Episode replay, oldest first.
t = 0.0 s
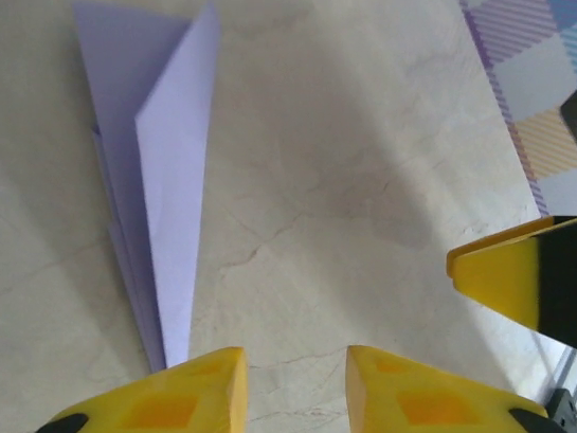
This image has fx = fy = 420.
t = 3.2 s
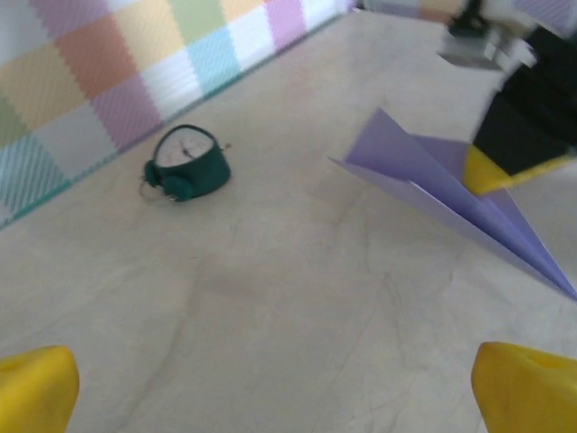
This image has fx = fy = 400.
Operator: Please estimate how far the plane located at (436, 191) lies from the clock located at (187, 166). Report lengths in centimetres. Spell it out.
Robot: Twenty-seven centimetres
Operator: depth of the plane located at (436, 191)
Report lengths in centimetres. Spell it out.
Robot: Twenty-nine centimetres
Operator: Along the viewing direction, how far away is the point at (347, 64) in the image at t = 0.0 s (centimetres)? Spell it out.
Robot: Thirty-three centimetres
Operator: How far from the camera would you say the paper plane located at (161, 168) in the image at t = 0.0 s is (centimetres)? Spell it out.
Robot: Seventeen centimetres
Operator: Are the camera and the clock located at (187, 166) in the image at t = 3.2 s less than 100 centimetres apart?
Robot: Yes
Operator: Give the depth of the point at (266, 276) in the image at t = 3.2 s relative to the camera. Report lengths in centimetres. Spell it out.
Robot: Thirty-nine centimetres
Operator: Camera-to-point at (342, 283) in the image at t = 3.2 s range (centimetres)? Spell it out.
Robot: Thirty-seven centimetres
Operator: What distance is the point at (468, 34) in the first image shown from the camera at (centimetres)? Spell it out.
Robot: Fifty-three centimetres
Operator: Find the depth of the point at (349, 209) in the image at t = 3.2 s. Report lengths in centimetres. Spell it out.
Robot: Forty-three centimetres
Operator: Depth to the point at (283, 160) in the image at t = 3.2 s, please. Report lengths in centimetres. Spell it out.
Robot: Fifty-one centimetres
